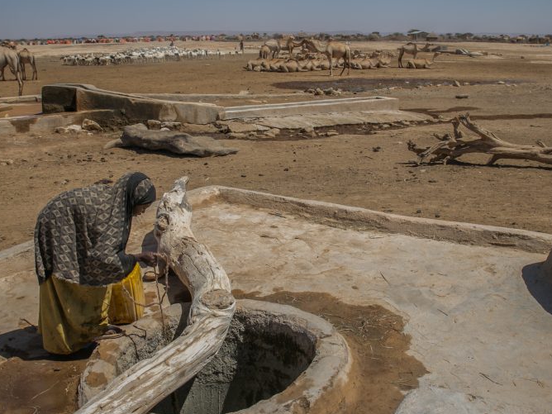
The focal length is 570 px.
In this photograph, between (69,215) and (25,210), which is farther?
(25,210)

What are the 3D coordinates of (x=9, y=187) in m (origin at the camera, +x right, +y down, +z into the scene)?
(-3.83, -0.29, 8.27)

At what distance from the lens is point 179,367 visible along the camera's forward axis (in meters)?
3.27

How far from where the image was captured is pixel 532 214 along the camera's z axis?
6507 millimetres

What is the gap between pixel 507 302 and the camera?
14.2 feet

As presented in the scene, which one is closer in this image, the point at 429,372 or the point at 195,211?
the point at 429,372

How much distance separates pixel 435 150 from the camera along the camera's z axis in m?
9.23

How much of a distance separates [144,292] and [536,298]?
3081 mm

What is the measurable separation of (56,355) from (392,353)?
2312mm

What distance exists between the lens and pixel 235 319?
417 cm

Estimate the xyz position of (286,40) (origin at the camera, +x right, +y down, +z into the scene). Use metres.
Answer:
(0.60, -9.53, 32.55)

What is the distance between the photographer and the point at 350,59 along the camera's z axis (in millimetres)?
28992

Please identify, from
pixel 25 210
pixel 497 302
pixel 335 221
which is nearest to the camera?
pixel 497 302

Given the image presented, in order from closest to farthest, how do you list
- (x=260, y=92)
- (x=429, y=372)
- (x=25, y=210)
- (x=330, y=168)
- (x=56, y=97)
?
(x=429, y=372) → (x=25, y=210) → (x=330, y=168) → (x=56, y=97) → (x=260, y=92)

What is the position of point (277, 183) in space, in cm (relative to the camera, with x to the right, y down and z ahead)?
(2, -35, 826)

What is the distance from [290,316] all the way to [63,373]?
5.09ft

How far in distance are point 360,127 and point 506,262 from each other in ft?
26.2

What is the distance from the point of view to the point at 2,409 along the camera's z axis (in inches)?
135

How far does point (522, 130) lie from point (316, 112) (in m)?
4.42

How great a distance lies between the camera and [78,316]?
3.92 m

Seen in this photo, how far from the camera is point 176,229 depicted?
501 centimetres

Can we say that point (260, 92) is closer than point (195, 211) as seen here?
No

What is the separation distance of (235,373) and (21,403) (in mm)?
1506
